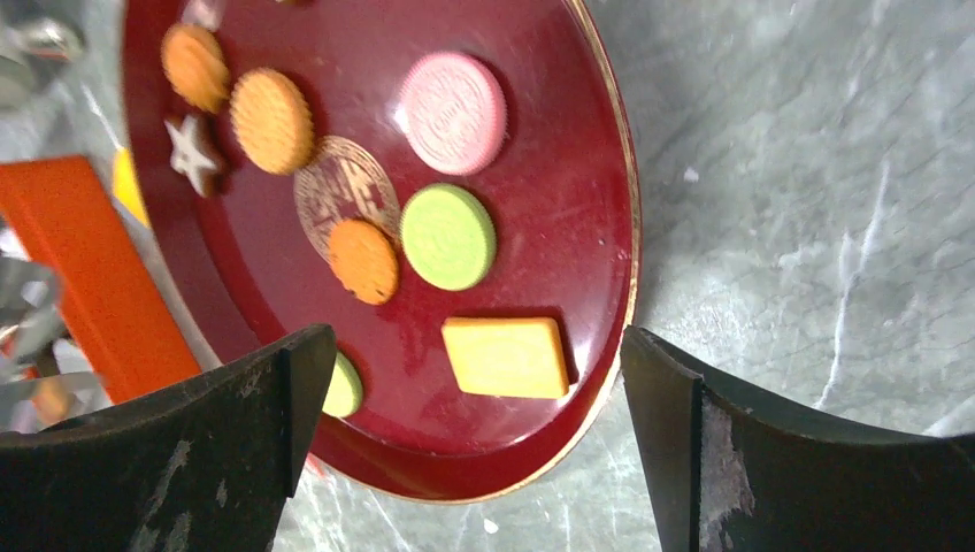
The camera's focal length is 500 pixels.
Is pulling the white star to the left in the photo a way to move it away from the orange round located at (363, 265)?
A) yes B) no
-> A) yes
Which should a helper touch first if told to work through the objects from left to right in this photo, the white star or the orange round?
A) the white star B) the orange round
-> A) the white star
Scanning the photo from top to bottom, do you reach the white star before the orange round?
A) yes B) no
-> A) yes
